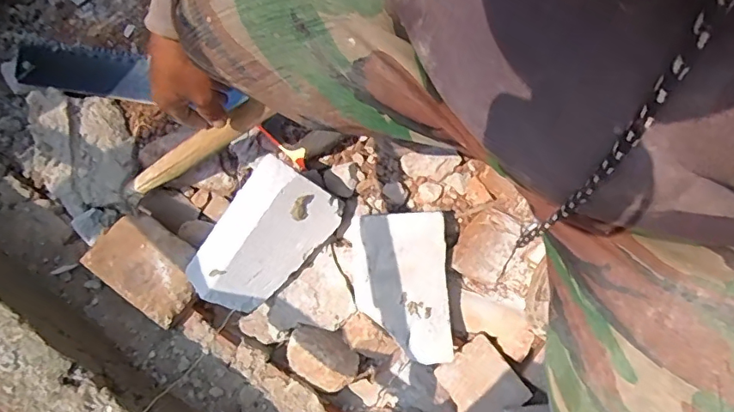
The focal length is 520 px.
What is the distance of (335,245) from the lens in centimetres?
75.1

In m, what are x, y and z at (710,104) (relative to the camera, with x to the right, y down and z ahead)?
(0.139, -0.041, 0.209)

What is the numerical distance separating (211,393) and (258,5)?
0.53 m

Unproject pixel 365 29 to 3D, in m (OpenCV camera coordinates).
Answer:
(-0.001, -0.140, 0.409)

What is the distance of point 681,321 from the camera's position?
326mm

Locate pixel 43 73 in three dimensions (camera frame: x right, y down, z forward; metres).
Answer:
(-0.505, -0.207, 0.807)

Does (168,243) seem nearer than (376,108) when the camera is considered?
No

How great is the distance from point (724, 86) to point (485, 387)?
584 millimetres

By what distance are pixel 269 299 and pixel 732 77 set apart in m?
0.63

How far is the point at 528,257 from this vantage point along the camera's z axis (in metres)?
0.75

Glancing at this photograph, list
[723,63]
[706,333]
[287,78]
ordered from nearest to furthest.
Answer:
[723,63]
[706,333]
[287,78]

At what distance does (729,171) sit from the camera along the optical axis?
0.24 m

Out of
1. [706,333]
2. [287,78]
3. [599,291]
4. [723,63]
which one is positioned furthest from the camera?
[287,78]

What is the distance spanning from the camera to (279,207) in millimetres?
655

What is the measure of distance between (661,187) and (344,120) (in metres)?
0.26

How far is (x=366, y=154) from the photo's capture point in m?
0.80

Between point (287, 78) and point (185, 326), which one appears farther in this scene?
point (185, 326)

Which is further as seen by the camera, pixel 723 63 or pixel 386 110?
pixel 386 110

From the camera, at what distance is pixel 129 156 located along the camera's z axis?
0.78 m

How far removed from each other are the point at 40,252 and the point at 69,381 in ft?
0.80

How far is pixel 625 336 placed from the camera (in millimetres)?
339

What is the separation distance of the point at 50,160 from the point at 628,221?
29.68 inches

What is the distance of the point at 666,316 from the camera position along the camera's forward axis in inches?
13.08
